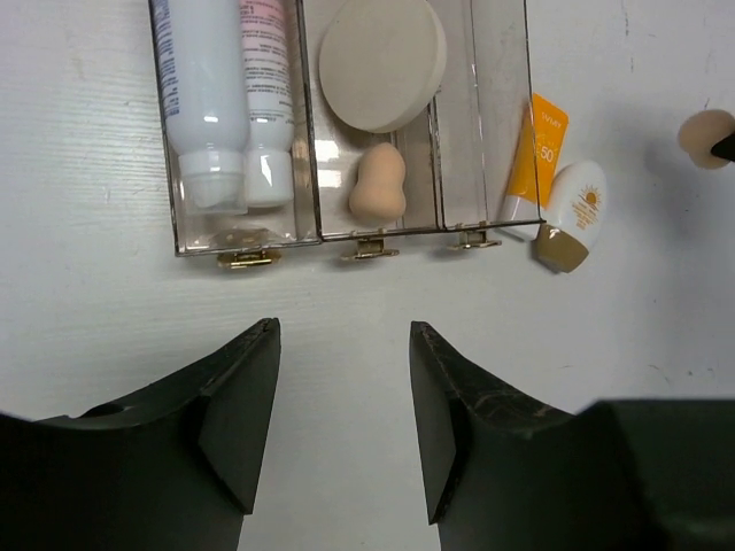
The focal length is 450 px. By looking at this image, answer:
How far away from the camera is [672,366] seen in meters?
0.457

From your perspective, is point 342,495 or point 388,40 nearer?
point 388,40

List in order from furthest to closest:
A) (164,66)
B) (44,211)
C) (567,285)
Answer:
(567,285)
(44,211)
(164,66)

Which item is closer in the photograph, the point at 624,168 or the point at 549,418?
the point at 549,418

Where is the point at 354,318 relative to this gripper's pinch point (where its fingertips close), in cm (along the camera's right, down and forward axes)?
(0.2, 1.2, 18.9)

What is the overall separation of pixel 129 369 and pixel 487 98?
1.096ft

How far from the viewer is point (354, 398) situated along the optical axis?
0.342m

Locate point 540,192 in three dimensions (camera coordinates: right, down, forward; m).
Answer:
(0.148, -0.071, 0.366)

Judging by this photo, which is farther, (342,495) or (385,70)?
(342,495)

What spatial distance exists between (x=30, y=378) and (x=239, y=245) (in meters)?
0.157

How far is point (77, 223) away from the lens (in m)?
0.274

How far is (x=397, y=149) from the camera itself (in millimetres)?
339

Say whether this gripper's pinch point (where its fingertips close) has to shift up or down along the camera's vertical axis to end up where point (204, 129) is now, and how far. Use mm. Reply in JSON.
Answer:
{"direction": "up", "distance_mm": 92}

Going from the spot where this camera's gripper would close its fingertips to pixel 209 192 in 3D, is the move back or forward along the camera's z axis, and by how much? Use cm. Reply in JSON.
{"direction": "forward", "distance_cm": 8.3}

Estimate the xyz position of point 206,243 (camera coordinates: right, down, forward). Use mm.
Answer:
(-100, -24, 294)

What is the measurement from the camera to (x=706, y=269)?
0.465m

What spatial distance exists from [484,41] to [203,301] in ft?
0.973

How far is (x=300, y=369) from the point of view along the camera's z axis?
1.072 feet

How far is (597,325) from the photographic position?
1.376ft

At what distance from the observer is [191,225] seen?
0.290m

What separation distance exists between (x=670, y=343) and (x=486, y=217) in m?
0.255

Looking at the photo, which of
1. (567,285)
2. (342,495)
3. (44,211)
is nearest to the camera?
(44,211)

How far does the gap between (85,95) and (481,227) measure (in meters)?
0.260

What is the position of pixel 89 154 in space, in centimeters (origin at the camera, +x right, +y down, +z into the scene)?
(-16.6, -7.7, 27.4)

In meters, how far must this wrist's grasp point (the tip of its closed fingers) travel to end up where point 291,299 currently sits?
0.177

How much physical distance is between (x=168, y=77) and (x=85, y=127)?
0.087 m

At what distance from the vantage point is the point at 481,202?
0.369 m
